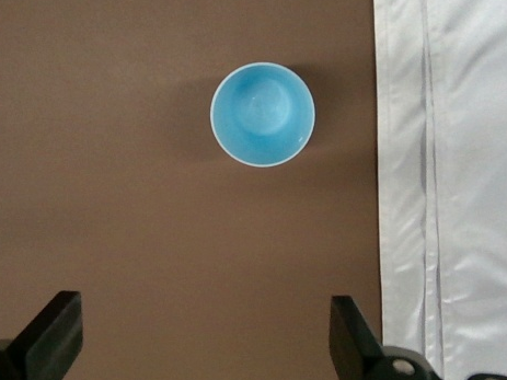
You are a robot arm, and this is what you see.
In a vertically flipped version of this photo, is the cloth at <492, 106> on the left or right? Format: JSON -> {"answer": "right"}
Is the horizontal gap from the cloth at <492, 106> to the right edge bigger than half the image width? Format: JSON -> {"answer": "no"}
